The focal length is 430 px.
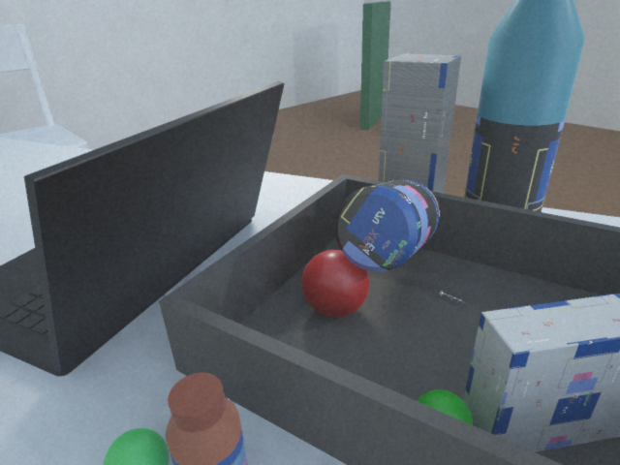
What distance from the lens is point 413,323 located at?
16.01 inches

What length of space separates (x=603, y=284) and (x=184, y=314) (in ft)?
1.318

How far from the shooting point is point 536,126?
0.435 meters

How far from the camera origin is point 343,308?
387 millimetres

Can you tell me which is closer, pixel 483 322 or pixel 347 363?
pixel 483 322

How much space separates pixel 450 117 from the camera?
0.509m

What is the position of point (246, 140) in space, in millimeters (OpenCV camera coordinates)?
(-70, -101, 473)

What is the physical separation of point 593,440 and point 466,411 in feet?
0.315

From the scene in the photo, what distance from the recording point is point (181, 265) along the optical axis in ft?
1.540

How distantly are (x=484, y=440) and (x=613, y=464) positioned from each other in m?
0.132

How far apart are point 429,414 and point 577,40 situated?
0.374 m

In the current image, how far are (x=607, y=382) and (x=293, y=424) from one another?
0.205m

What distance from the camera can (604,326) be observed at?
254 mm

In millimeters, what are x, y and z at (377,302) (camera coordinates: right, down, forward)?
(68, 71, 435)

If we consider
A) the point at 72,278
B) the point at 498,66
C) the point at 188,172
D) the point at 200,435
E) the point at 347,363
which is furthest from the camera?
the point at 498,66

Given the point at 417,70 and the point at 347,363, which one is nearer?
the point at 347,363

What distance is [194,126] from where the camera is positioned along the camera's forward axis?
14.50 inches

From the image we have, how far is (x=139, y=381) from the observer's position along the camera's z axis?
360 millimetres

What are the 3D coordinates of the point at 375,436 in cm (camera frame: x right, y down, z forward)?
(4.0, 12.4, 25.9)

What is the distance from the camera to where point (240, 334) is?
296mm

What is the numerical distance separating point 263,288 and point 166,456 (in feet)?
0.614

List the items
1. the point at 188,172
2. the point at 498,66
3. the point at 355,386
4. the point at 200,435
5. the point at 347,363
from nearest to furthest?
the point at 200,435
the point at 355,386
the point at 347,363
the point at 188,172
the point at 498,66

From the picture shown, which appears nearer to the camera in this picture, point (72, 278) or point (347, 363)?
point (72, 278)
